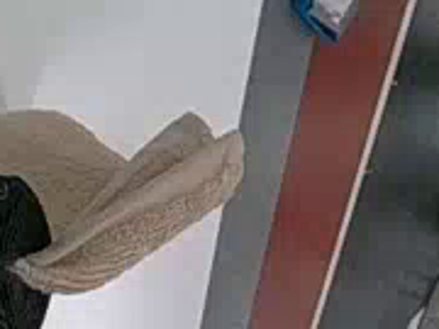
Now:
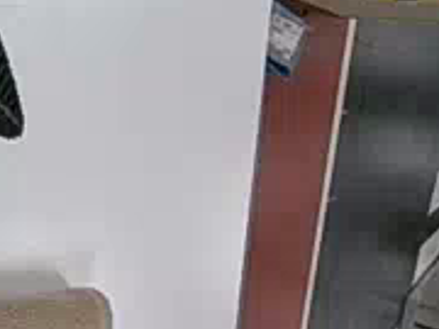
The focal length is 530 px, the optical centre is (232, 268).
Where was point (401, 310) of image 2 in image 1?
[429, 292]
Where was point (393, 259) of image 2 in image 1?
[429, 239]
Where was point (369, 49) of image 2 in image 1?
[431, 20]
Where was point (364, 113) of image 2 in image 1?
[416, 86]
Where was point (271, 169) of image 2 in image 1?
[309, 134]
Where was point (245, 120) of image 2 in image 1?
[222, 99]
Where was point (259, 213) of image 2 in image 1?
[291, 177]
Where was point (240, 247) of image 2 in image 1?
[210, 222]
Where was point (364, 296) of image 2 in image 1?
[392, 273]
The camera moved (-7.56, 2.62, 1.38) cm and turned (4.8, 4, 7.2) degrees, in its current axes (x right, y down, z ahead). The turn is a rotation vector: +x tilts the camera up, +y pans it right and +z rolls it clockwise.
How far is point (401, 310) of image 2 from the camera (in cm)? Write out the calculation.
In image 1: (429, 292)
Lens distortion: small
Without the rotation = (429, 292) rotated by (-4.8, -4, -7.2) degrees = (393, 313)
Shift in x = 393 - 401 = -8 px, too small to triangulate
Depth: about 637.7 cm
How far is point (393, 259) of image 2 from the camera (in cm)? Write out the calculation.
In image 1: (429, 239)
Lens distortion: small
Without the rotation = (429, 239) rotated by (-4.8, -4, -7.2) degrees = (385, 262)
Shift in x = 385 - 393 = -8 px, too small to triangulate
Depth: about 541.8 cm
